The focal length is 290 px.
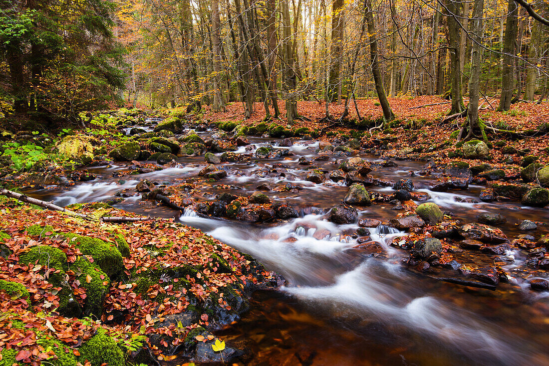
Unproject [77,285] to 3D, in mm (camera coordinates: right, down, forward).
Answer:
(-1992, 1035, 2930)

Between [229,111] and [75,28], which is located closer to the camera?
[75,28]

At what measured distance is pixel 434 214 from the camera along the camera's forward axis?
6590 millimetres

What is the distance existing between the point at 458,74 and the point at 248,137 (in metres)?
11.9

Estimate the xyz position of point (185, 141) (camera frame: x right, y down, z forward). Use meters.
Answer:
(-4.80, -2.23, 15.71)

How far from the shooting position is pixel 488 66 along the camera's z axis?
21.2 m

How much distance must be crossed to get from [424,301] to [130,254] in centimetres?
437

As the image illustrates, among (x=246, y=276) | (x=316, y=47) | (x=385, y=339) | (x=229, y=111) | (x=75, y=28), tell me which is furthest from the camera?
(x=229, y=111)

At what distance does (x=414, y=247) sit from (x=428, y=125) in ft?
37.4

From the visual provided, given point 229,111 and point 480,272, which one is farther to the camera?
point 229,111

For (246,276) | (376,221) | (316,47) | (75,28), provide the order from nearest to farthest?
(246,276) < (376,221) < (75,28) < (316,47)

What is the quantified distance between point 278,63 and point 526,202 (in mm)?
16616

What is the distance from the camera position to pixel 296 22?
2278 cm

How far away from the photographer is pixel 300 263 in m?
5.73

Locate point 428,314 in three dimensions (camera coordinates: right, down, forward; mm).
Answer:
(2265, 1942, 4270)

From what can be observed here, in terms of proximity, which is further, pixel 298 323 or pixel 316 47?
pixel 316 47

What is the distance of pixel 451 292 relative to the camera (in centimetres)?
452

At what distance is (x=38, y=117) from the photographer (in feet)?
41.1

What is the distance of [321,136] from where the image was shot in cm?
1789

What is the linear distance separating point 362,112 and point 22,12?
17368 mm

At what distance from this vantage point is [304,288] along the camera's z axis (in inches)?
192

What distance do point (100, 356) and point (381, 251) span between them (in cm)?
493

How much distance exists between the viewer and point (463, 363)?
3383 millimetres
